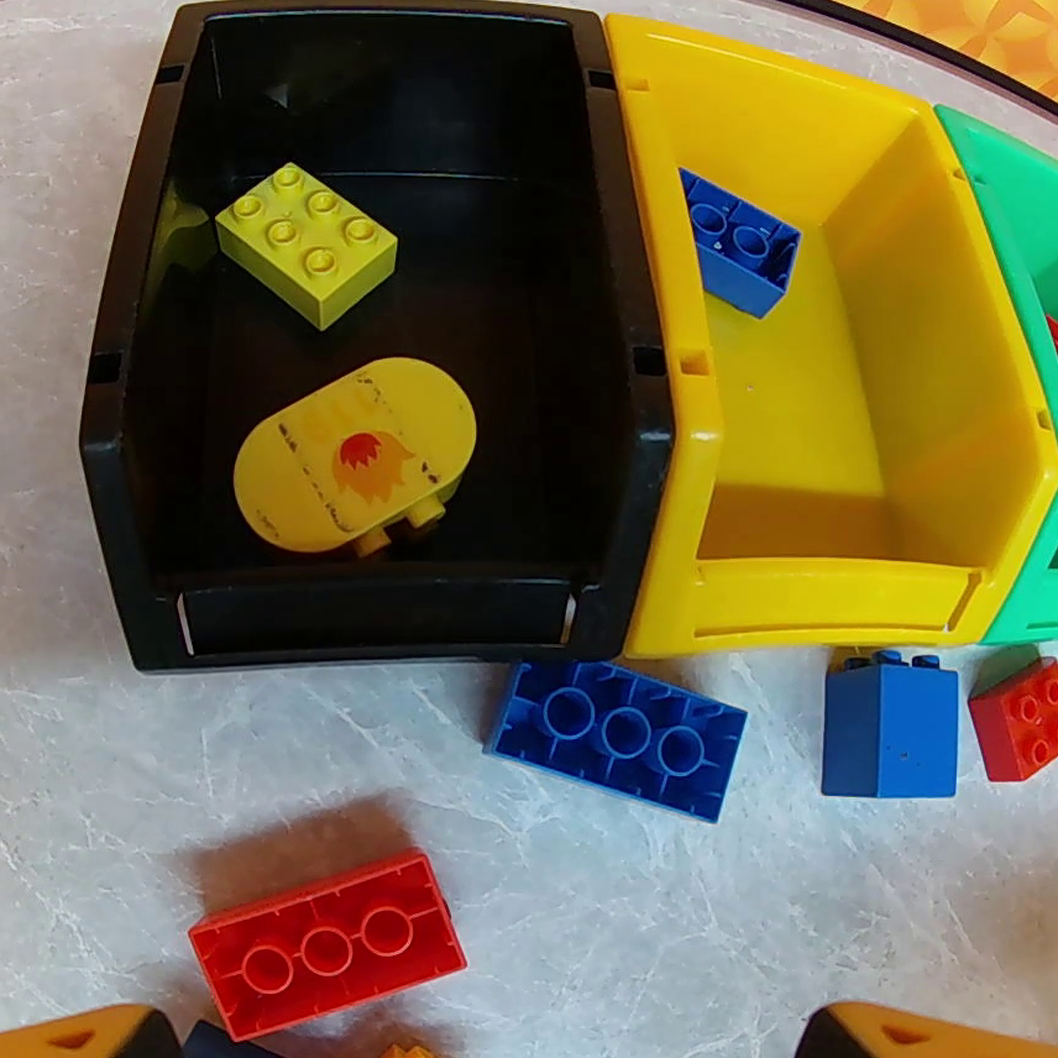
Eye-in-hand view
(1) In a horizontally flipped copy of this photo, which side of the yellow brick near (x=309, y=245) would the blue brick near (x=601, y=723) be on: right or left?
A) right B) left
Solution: B
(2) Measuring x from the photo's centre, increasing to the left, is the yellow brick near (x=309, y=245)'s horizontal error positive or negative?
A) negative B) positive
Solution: B
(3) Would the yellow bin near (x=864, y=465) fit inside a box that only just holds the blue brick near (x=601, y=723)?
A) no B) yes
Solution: A
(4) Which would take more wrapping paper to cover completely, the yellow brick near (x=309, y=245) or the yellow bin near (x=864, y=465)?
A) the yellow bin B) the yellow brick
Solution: A
